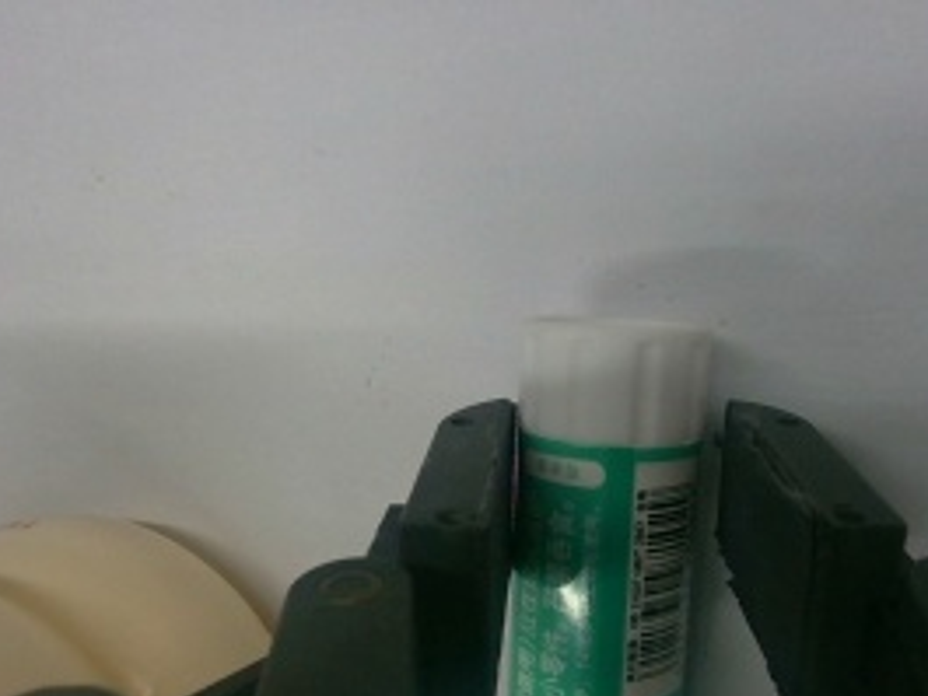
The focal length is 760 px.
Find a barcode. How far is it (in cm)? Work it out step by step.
Position in the image: (663, 501)
Opposite edges: (650, 678), (667, 486)
Apparent size = sqrt((667 - 650)^2 + (678 - 486)^2) = 193 px
Actual size: about 2.2 cm
Distance = focal length * actual size / apparent size = 760 * 2.2 / 193 = 8.7 cm
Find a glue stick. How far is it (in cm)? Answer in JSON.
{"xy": [611, 372], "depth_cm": 7.9}
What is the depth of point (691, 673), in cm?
11.4
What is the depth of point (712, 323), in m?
0.105
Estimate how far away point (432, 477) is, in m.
0.075
